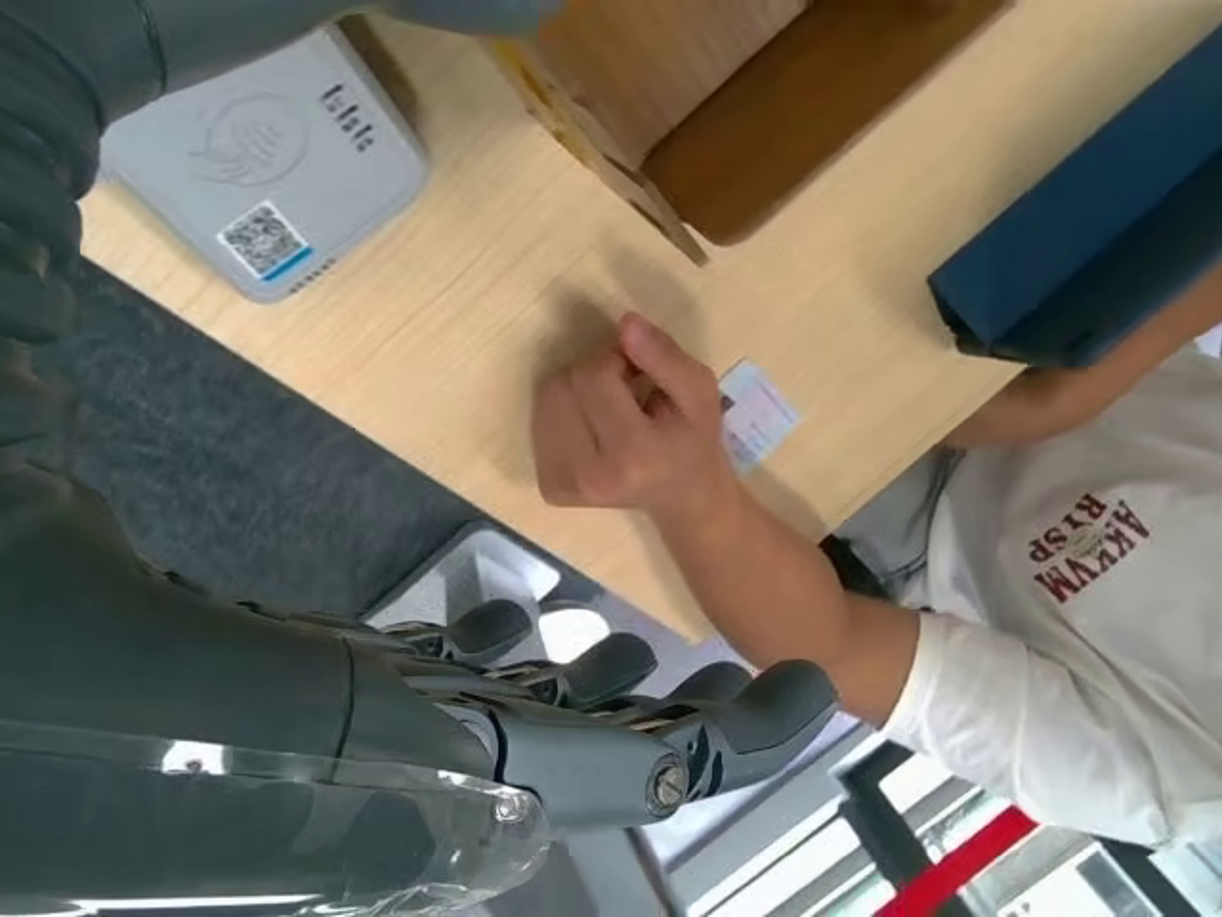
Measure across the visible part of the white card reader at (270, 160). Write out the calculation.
True size ≈ 8.5 cm
Edge pixels: (176, 230), (376, 83)
Size in the image = √((376 - 176)² + (230 - 83)²) = 248 px
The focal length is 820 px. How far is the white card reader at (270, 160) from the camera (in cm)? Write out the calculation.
Depth = focal length · true size / size in the image = 820 · 8.5 / 248 = 28.1 cm
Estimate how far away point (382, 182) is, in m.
0.302
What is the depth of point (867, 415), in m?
0.597
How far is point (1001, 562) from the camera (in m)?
0.776
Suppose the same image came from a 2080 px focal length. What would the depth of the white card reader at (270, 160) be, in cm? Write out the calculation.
Depth = focal length · true size / size in the image = 2080 · 8.5 / 248 = 71.3 cm
